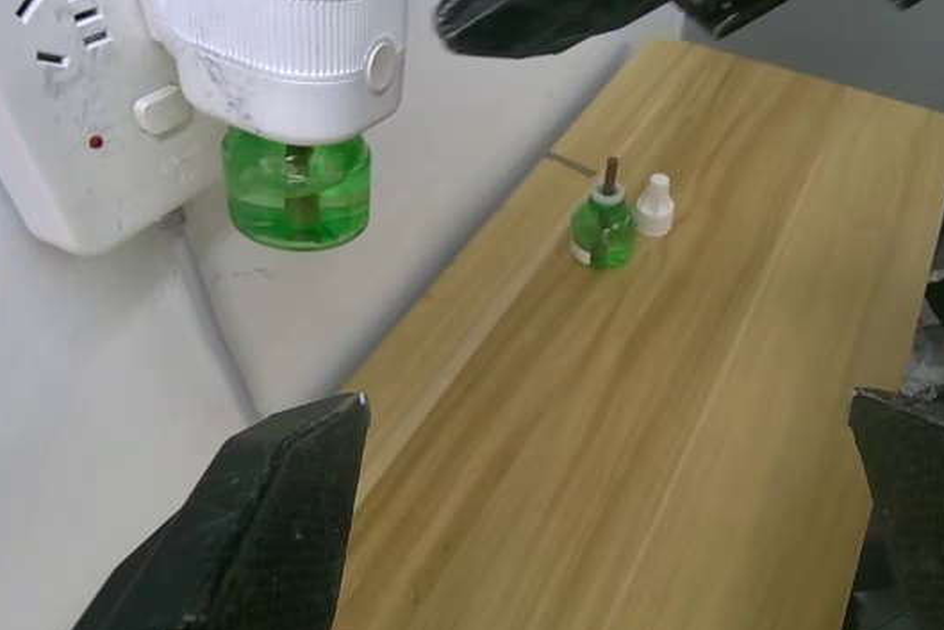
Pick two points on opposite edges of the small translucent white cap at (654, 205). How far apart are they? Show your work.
Real size ~ 4.1 cm
Opposite edges: (654, 175), (654, 236)
Apparent size = 236 - 175 = 61 px
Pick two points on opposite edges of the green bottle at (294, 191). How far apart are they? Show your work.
Real size ~ 4.1 cm
Opposite edges: (227, 187), (368, 197)
Apparent size = sqrt((368 - 227)**2 + (197 - 187)**2) = 141 px
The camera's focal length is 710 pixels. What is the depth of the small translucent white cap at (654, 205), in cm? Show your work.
Distance from the camera = focal length * real size / apparent size = 710 * 4.1 / 61 = 47.7 cm
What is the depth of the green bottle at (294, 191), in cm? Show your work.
Distance from the camera = focal length * real size / apparent size = 710 * 4.1 / 141 = 20.6 cm
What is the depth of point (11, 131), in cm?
17.0
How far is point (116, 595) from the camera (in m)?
0.06
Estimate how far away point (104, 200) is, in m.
0.20
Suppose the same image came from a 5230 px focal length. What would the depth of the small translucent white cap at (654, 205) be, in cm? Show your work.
Distance from the camera = focal length * real size / apparent size = 5230 * 4.1 / 61 = 351.5 cm
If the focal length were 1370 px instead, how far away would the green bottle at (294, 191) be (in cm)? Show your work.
Distance from the camera = focal length * real size / apparent size = 1370 * 4.1 / 141 = 39.8 cm
